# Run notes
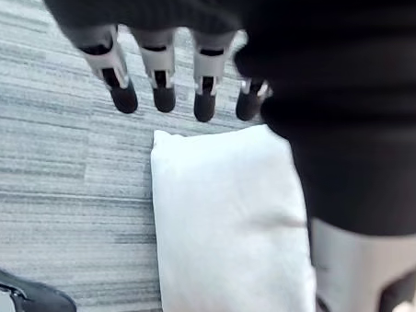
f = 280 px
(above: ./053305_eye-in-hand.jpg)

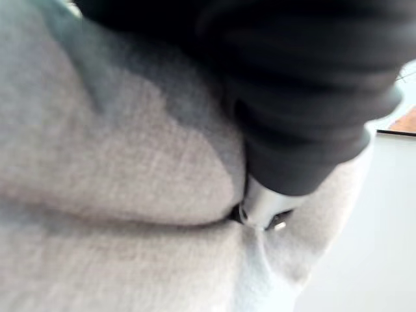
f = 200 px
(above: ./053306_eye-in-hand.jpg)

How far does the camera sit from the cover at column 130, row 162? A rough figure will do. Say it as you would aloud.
Six centimetres
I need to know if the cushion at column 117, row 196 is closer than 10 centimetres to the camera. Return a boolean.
True
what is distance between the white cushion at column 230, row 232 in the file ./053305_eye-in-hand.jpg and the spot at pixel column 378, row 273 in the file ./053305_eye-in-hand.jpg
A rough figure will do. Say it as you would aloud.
Thirty-one centimetres
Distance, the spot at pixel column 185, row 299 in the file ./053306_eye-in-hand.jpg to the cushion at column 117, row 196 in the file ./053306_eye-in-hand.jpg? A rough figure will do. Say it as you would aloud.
Five centimetres
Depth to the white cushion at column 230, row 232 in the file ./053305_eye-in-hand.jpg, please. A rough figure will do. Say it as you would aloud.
Thirty-seven centimetres
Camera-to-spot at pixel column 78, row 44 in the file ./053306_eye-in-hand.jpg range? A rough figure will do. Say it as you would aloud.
Five centimetres
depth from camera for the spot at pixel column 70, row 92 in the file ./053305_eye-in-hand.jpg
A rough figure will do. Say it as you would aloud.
Fifty-two centimetres
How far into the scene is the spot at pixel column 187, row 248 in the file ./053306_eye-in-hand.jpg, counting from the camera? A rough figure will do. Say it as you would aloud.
Eight centimetres
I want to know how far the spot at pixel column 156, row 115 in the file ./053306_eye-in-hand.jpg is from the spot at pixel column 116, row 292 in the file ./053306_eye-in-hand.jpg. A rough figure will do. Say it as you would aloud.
Six centimetres
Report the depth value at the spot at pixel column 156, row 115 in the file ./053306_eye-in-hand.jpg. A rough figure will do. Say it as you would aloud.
Six centimetres
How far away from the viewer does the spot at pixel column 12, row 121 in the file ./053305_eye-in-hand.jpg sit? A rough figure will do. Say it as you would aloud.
Forty-eight centimetres
